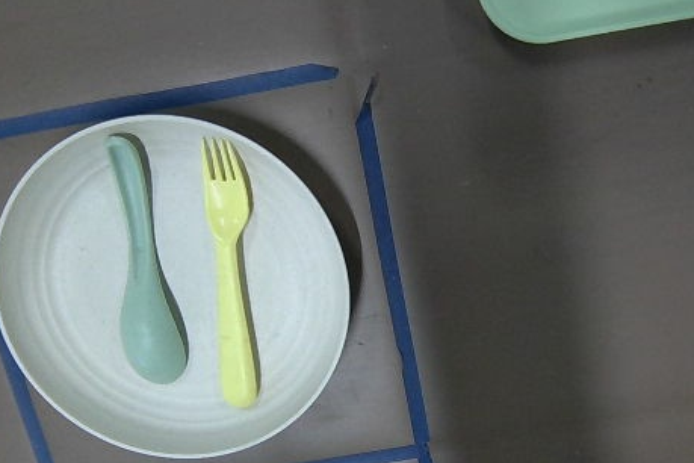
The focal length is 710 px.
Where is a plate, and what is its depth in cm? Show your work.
Position in the image: (59, 256)
Endpoints: (41, 158), (299, 415)
Size in pixels = √((299 - 41)² + (415 - 158)²) = 364 px
Actual size ≈ 20.2 cm
Distance = focal length × actual size / size in pixels = 710 × 20.2 / 364 = 39.4 cm
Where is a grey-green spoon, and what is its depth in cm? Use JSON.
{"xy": [156, 351], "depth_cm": 42.5}
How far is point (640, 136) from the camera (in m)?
0.407
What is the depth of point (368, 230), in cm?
42.0
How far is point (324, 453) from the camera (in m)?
0.460
